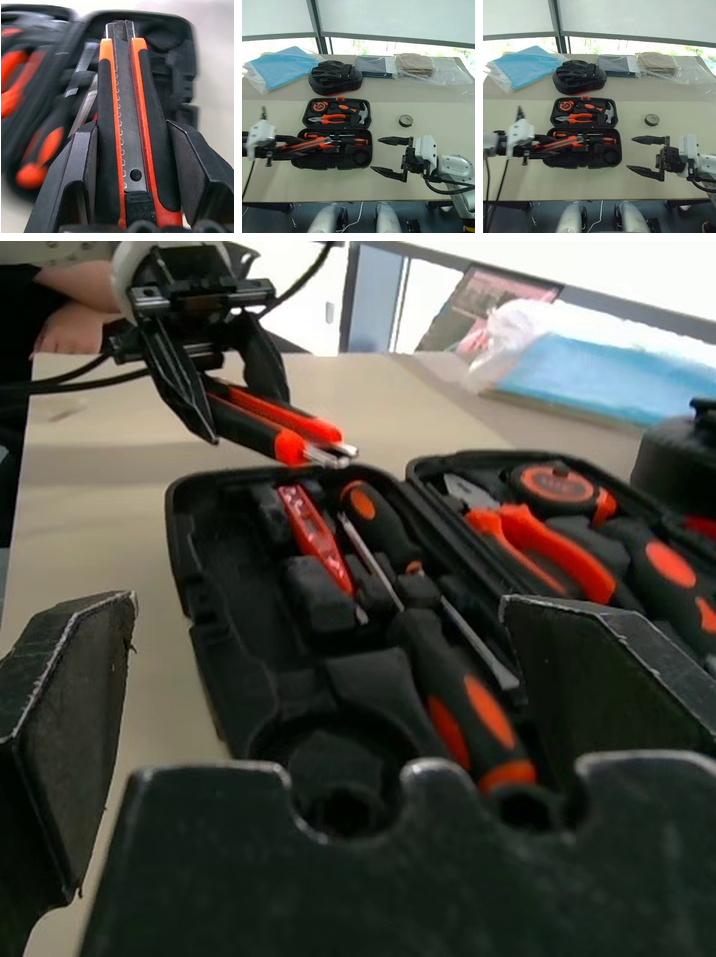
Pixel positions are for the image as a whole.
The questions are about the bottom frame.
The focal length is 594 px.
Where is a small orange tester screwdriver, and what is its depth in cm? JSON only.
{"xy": [303, 534], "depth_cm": 29.7}
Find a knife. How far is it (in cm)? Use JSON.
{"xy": [276, 423], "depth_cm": 32.5}
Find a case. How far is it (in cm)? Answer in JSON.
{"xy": [259, 627], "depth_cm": 26.2}
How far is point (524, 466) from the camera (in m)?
0.383
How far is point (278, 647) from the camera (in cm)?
25.3
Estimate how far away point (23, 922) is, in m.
0.063
